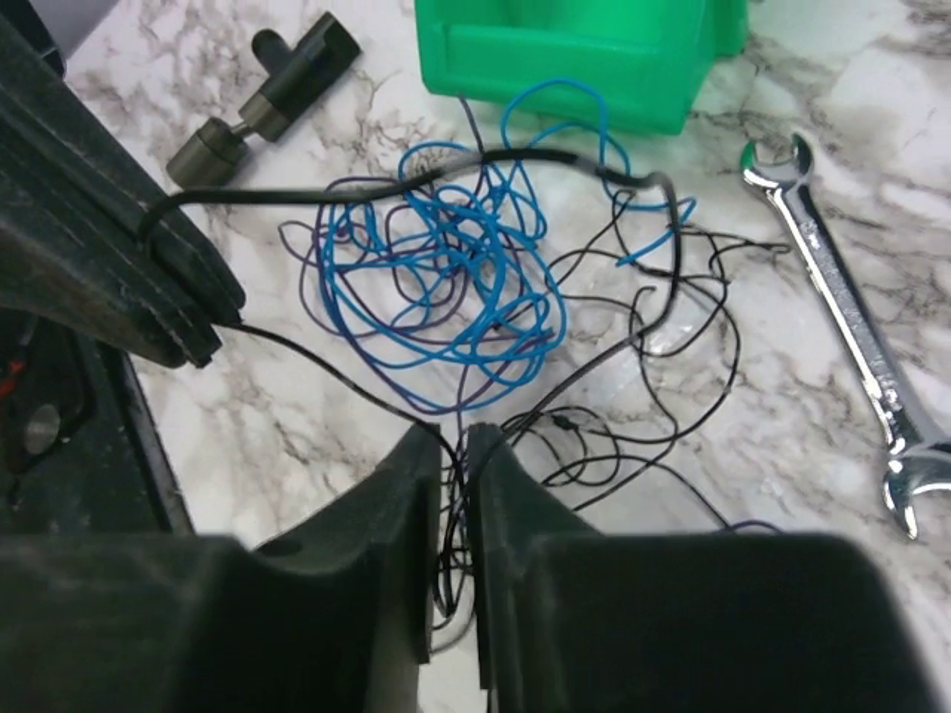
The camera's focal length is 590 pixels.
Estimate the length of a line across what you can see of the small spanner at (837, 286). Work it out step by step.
Actual size: about 12.0 cm
Opposite edges: (783, 162), (926, 490)
Apparent size = sqrt((926 - 783)^2 + (490 - 162)^2) = 358 px
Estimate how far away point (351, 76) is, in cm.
32.9
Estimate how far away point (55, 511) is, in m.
0.327
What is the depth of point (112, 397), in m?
0.338
